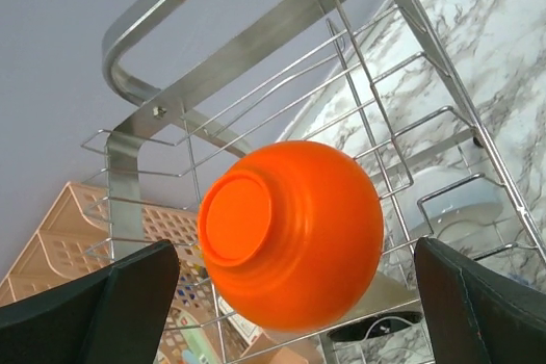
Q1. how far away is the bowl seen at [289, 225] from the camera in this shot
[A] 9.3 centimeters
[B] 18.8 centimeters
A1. B

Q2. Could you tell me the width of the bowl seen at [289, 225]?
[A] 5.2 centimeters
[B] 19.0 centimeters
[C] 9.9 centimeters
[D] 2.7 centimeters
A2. C

